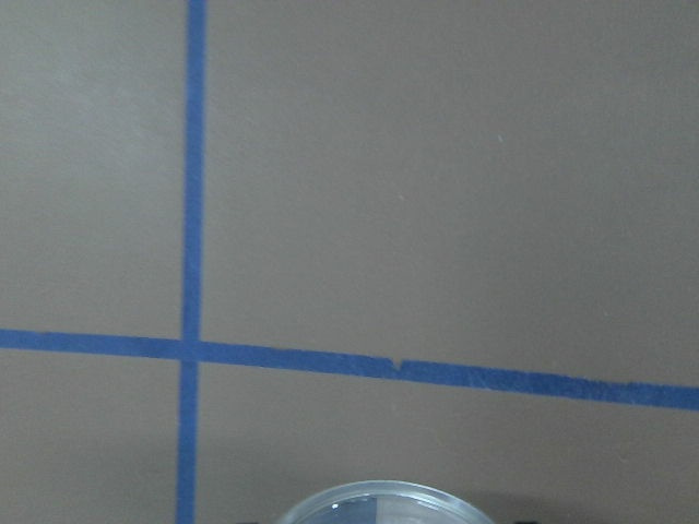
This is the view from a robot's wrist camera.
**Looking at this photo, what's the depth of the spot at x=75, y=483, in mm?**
Approximately 263 mm.

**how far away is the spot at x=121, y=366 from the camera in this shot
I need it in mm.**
Approximately 258 mm.

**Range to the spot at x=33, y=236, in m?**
Approximately 0.265 m.

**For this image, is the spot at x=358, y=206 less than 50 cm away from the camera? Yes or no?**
Yes.

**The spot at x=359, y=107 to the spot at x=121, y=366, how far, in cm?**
Approximately 17.6 cm.

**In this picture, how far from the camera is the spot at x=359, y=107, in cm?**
Approximately 24.0 cm.

